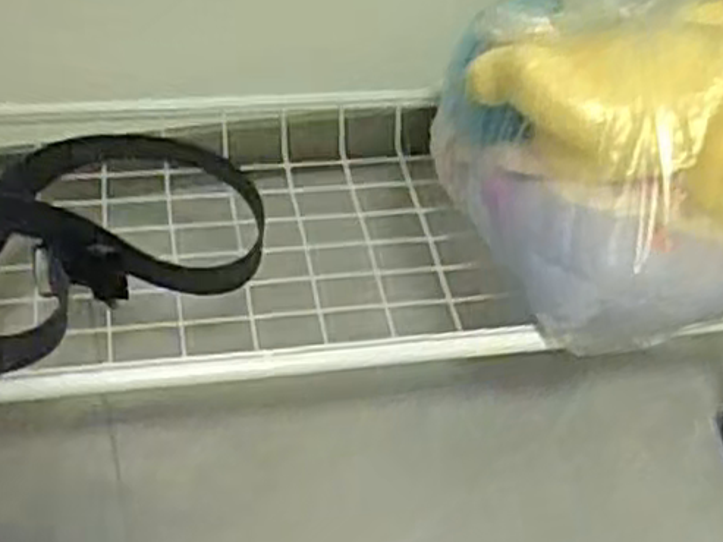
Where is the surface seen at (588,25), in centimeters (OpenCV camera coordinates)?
(15.8, -17.1, 73.1)

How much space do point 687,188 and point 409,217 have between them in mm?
262

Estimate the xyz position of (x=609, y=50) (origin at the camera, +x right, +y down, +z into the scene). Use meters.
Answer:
(0.172, -0.153, 0.728)

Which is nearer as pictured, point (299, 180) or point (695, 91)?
point (695, 91)

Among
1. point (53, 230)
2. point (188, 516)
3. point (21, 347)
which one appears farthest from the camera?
point (188, 516)

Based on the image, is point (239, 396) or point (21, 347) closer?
point (21, 347)

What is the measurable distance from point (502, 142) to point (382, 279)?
15.5cm

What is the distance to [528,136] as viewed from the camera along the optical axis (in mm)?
720

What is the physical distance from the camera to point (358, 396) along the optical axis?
885 mm

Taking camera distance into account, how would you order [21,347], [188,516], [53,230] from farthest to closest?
[188,516]
[53,230]
[21,347]

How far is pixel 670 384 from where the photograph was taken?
93.6cm

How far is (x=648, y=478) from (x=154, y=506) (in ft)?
1.34

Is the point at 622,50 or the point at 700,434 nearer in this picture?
the point at 622,50

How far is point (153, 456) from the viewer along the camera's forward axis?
34.11 inches

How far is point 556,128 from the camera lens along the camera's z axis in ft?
2.30

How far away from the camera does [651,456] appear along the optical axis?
89.3 cm

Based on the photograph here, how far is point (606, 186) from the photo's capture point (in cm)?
69.0

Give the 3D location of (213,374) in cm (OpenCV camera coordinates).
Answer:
(-9.7, 6.8, 70.2)

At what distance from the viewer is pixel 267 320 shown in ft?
2.62

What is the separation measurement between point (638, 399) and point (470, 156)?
0.30 meters

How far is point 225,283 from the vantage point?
0.80m

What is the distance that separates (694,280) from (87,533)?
498mm

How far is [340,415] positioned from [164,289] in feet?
0.61
